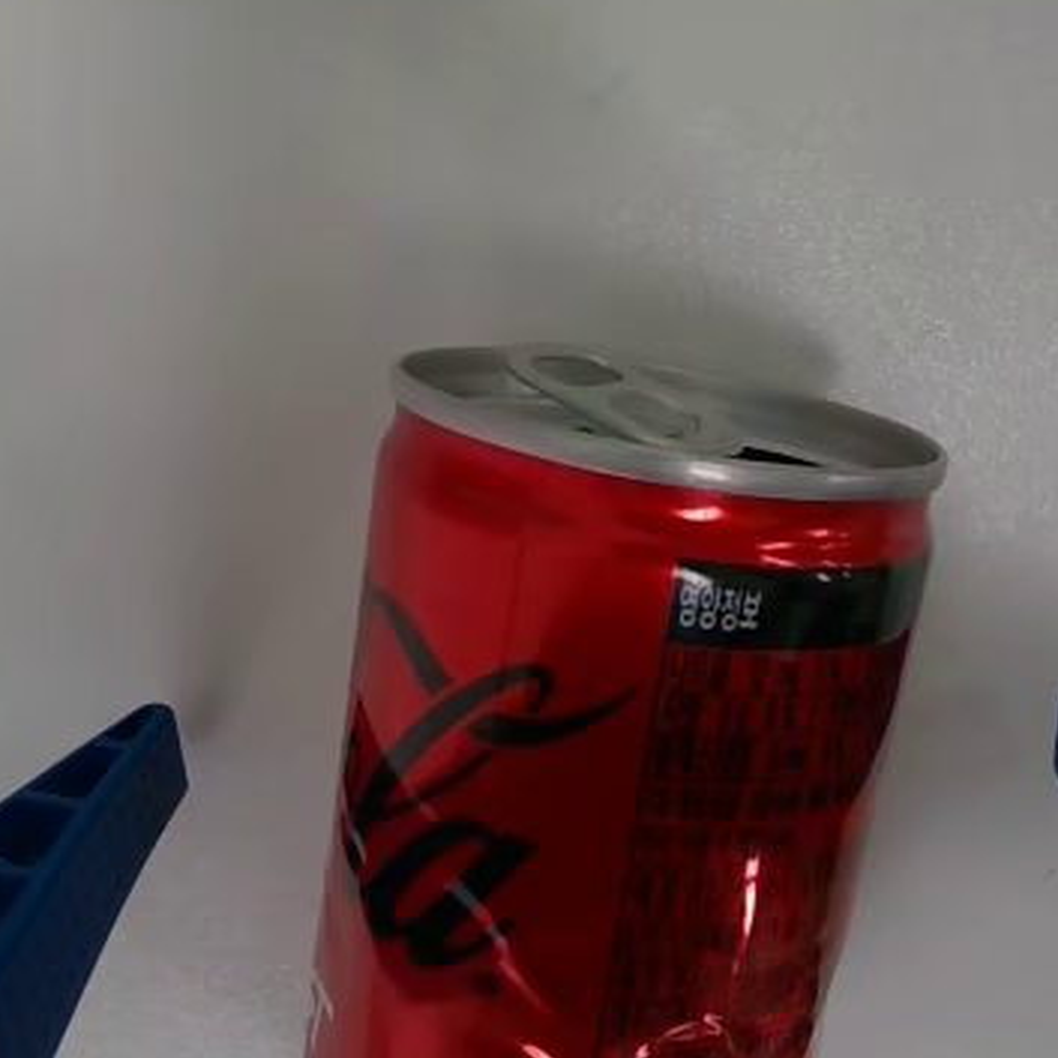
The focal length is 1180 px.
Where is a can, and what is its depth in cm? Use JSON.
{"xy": [618, 720], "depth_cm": 8.9}
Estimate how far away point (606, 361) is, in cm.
12.8
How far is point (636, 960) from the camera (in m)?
0.091
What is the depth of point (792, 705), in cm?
9.0
